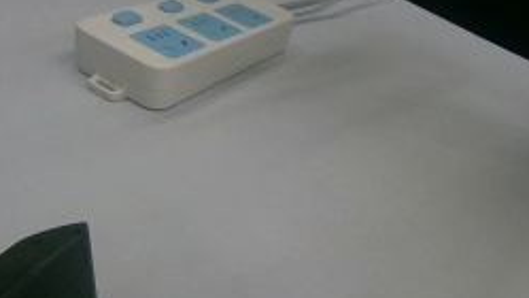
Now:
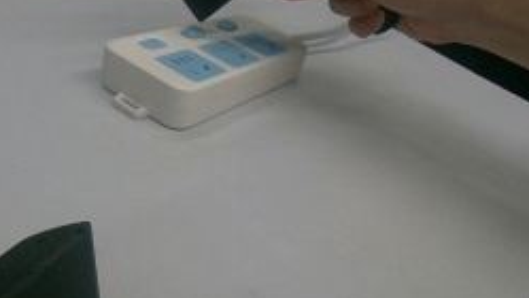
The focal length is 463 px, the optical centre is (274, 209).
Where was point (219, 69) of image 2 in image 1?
[198, 43]
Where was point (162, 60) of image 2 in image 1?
[137, 37]
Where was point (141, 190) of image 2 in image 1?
[119, 178]
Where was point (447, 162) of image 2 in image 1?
[447, 130]
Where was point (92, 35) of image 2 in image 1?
[65, 15]
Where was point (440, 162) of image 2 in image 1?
[440, 130]
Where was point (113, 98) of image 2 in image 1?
[88, 81]
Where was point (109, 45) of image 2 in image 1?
[80, 24]
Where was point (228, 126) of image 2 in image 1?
[212, 104]
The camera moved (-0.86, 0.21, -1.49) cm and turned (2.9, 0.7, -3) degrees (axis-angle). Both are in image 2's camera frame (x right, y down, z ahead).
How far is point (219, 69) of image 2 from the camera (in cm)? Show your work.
In image 1: (198, 43)
Lens distortion: small
Corrected for the turn = (198, 43) rotated by (-2.9, -0.7, 3) degrees = (202, 65)
Shift in x = 202 − 219 = -17 px
Pixels from centre = 202 − 274 = -72 px
Depth = (focal length × move right − pixels from centre × move ahead) / shift = (463 × (-0.86) − (-72) × (-1.49)) / (-17) = (-398.18 − 107.28) / (-17) = -505.46 / (-17) = 29.7 cm
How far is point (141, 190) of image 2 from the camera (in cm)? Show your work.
In image 1: (119, 178)
Lens distortion: small
Corrected for the turn = (119, 178) rotated by (-2.9, -0.7, 3) degrees = (114, 193)
Shift in x = 114 − 141 = -27 px
Pixels from centre = 114 − 274 = -160 px
Depth = (focal length × move right − pixels from centre × move ahead) / shift = (463 × (-0.86) − (-160) × (-1.49)) / (-27) = (-398.18 − 238.4) / (-27) = -636.58 / (-27) = 23.6 cm
